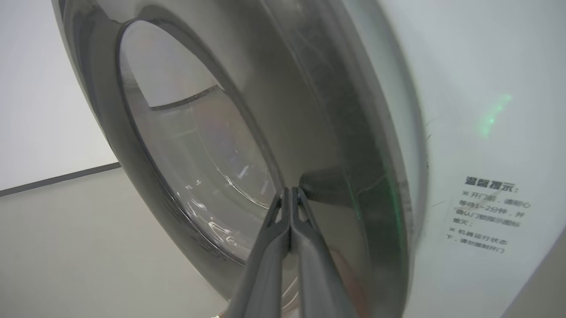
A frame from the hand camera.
What's the camera's distance to the spot at pixel (76, 291) in metres?
About 0.620 metres.

At what distance from the camera does the spot at pixel (70, 304) appear in metres?
About 0.585 metres.

Of the two, the spot at pixel (85, 263) and the spot at pixel (192, 294), which is closest to the camera?
The spot at pixel (192, 294).

